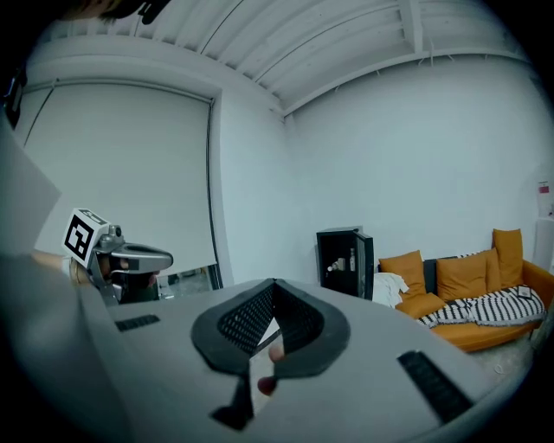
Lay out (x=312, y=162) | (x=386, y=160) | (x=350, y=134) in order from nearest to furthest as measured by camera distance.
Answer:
(x=386, y=160), (x=350, y=134), (x=312, y=162)

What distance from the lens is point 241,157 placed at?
107.3 centimetres

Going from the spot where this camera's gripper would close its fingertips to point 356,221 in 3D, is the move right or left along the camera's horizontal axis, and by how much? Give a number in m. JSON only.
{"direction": "right", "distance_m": 0.841}

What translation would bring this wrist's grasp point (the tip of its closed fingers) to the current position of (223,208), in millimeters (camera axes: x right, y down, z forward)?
(-374, -112, 794)

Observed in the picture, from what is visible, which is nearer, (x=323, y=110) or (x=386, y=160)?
(x=386, y=160)

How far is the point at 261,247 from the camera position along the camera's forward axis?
111.9 cm

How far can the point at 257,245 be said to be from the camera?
3.566 ft

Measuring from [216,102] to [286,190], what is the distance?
1231 millimetres

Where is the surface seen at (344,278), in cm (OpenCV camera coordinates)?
(63.8, 57.2, 107.8)

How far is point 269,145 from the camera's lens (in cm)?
139.1

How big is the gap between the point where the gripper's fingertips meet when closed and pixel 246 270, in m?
0.964

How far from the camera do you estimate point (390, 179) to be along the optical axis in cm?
99.2

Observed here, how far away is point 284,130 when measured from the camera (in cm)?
168.4

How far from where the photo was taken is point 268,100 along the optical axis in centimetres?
136.1

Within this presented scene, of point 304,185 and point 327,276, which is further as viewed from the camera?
point 304,185

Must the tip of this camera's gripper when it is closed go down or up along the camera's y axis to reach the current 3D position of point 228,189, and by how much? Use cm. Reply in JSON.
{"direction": "up", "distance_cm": 26.7}

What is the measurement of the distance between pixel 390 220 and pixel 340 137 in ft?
3.437

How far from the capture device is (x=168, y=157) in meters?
0.802

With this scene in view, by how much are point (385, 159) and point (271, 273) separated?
1.568m

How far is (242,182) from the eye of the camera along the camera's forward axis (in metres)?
1.055

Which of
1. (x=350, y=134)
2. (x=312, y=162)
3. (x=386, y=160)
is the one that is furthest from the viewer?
(x=312, y=162)

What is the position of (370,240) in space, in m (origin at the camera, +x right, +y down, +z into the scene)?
(0.490, 0.124, 0.589)

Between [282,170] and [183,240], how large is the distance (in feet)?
4.056

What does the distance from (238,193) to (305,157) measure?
1079 mm

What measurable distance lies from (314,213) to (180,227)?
1392 millimetres

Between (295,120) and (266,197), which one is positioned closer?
(266,197)

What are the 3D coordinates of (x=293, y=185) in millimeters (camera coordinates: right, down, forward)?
(206, -401, 1625)
